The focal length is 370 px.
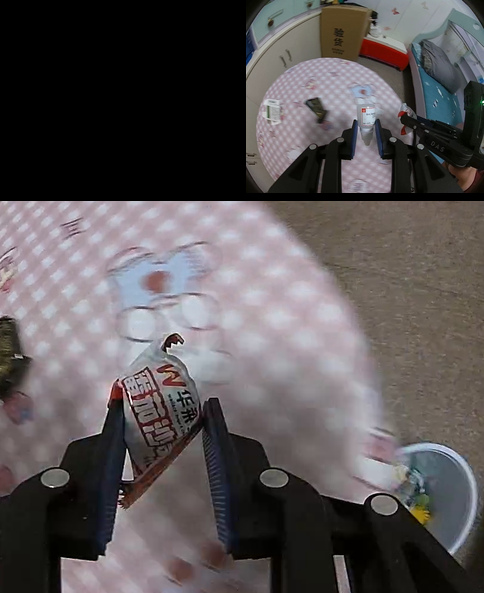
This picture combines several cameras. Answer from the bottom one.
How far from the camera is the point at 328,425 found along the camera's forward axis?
0.218 metres

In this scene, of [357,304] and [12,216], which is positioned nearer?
[12,216]

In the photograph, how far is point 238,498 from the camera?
8.2 centimetres

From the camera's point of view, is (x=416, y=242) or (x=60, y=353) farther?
(x=416, y=242)

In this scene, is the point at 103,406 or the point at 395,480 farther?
the point at 103,406

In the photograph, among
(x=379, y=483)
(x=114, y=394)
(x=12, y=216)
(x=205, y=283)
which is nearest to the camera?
(x=114, y=394)

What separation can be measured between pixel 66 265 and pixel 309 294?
8.17 inches

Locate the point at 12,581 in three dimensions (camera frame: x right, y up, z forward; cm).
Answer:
(-3.7, -3.5, 4.9)

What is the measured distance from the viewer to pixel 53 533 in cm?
6.5

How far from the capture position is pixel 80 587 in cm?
22.0

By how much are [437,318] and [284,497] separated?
101.0cm

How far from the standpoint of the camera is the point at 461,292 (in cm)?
90.6

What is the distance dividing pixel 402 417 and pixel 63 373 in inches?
32.83

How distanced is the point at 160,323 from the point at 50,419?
11.2 centimetres

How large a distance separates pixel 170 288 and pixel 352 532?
22.2 cm

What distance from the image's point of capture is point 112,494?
0.084 meters

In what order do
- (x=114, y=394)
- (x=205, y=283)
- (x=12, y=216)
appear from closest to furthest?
(x=114, y=394)
(x=205, y=283)
(x=12, y=216)

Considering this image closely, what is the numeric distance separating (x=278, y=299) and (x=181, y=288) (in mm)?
71

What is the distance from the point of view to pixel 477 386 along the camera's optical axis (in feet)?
2.801

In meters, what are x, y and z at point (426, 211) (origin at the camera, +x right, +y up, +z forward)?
(0.628, 0.541, 0.967)

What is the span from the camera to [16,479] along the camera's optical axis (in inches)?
9.61

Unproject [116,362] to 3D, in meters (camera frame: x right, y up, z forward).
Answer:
(-0.089, 0.024, 0.250)

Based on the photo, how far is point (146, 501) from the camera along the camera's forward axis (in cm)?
22.7
